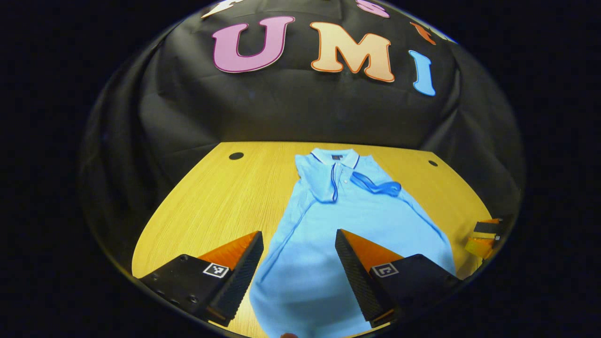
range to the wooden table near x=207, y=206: 0.270 meters
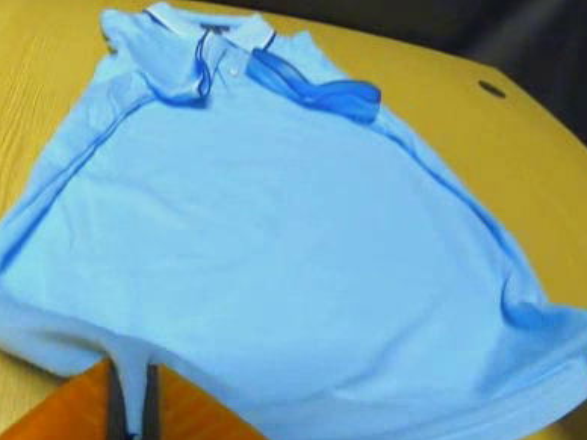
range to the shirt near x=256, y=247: 0.279 meters
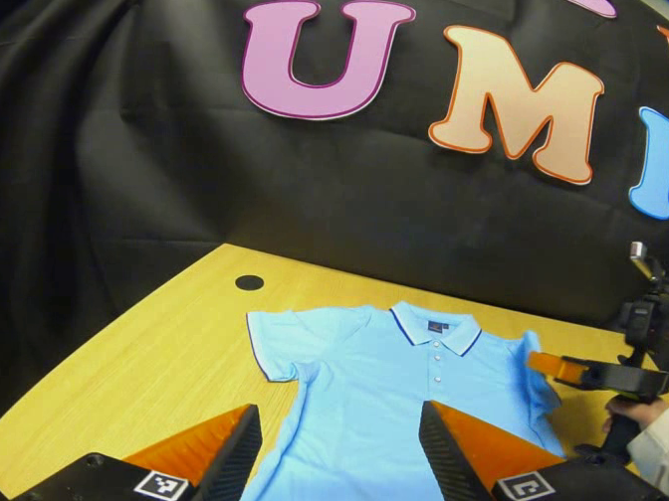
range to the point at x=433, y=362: 0.425 meters
